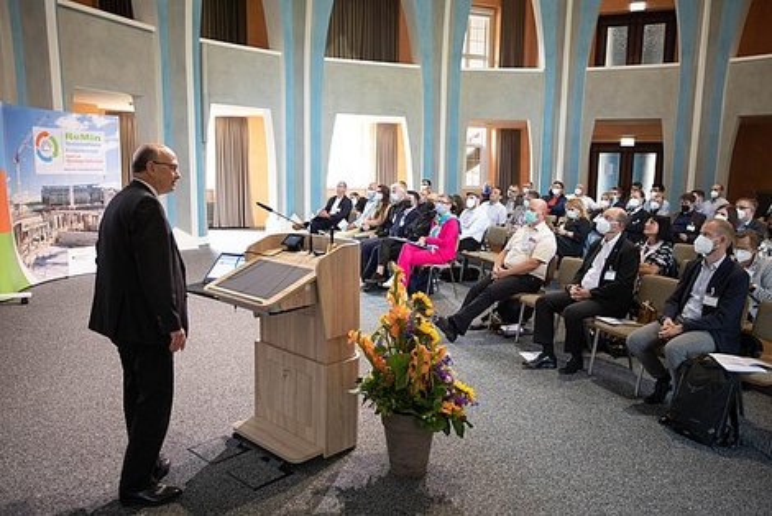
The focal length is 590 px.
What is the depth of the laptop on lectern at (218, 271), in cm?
318.5
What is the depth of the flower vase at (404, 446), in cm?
268.6
